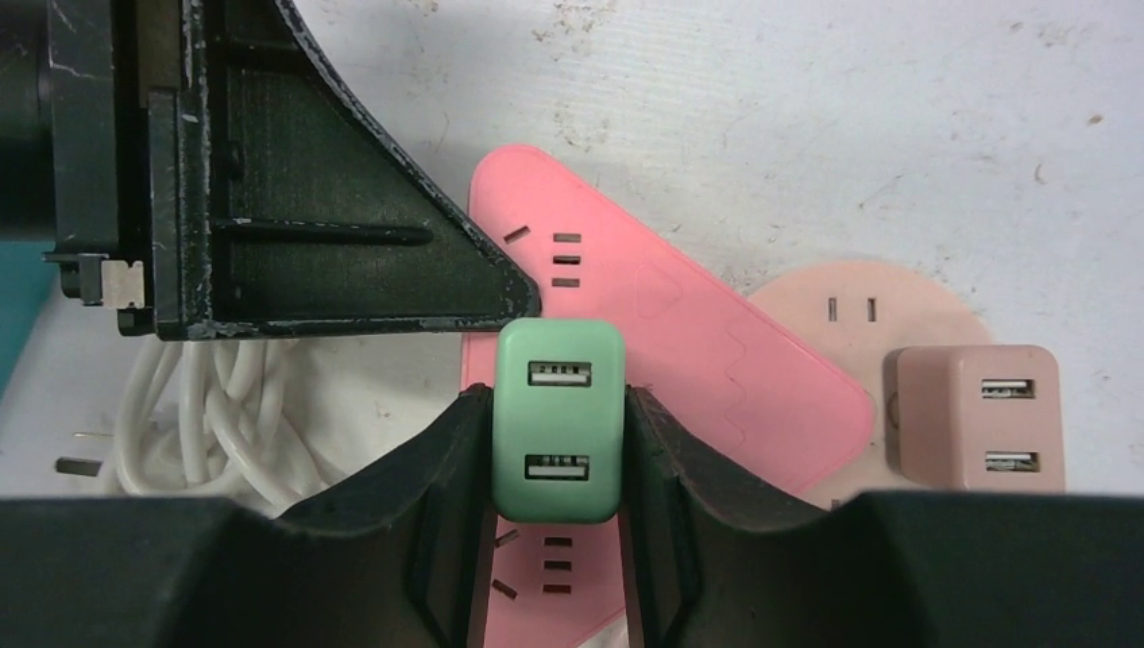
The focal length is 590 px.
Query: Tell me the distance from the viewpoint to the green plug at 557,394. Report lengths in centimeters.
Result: 11.3 cm
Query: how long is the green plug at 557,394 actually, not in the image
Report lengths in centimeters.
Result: 3.9 cm
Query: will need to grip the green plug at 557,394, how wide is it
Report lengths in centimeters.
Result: 2.5 cm
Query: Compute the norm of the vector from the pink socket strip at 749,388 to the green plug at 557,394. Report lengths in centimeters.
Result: 7.1 cm
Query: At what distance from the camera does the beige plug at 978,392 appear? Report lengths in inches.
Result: 5.9 in
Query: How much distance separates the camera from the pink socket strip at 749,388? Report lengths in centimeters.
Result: 16.1 cm
